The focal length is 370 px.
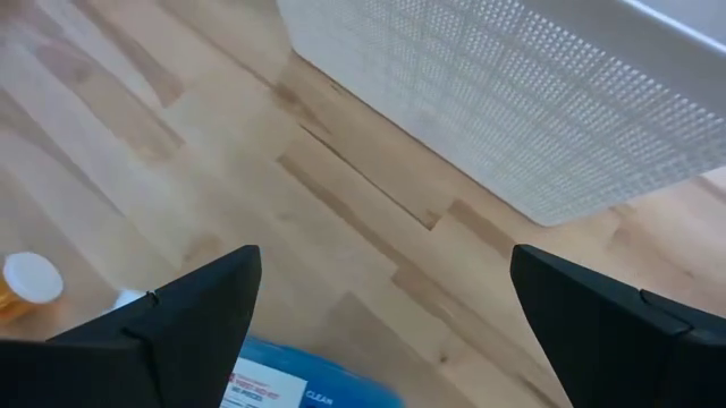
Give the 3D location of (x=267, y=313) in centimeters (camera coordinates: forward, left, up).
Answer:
(30.7, 7.8, -9.0)

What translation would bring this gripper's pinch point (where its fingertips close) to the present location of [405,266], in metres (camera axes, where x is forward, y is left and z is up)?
(0.212, -0.028, -0.035)

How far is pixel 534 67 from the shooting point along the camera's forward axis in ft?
0.641

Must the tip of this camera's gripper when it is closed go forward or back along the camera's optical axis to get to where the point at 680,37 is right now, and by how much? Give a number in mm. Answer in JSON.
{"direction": "forward", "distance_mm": 29}

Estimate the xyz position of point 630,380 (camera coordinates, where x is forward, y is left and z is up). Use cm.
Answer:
(6.8, -5.0, -3.3)

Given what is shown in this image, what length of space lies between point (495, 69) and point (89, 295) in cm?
36.0

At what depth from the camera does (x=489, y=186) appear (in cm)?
33.7

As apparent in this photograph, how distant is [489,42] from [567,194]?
0.133 meters

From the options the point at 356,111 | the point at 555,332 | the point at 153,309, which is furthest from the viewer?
the point at 356,111

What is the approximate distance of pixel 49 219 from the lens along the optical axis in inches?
13.10

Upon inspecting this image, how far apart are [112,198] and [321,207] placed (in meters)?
0.195

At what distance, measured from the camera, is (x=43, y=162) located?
13.85 inches

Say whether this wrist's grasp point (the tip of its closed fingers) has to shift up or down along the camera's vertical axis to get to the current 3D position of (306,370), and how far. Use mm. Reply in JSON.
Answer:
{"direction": "down", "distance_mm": 97}

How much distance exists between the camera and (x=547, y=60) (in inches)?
7.35

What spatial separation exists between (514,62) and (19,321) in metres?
0.418

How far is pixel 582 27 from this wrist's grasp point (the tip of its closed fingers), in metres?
0.138

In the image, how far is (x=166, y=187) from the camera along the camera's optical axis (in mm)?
345

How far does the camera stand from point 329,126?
1.208 feet

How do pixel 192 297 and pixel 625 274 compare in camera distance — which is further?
pixel 625 274

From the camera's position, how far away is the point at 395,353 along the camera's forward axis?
29.8cm

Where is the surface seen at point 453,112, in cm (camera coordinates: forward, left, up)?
(28.3, -7.0, 7.1)

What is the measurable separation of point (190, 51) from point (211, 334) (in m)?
0.405

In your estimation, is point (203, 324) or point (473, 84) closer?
point (203, 324)

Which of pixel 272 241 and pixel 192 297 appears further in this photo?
pixel 272 241

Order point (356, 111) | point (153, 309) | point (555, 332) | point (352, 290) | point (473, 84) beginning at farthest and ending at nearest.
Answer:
1. point (356, 111)
2. point (352, 290)
3. point (473, 84)
4. point (555, 332)
5. point (153, 309)

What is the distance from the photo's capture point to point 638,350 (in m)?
0.066

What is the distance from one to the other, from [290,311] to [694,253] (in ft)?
1.182
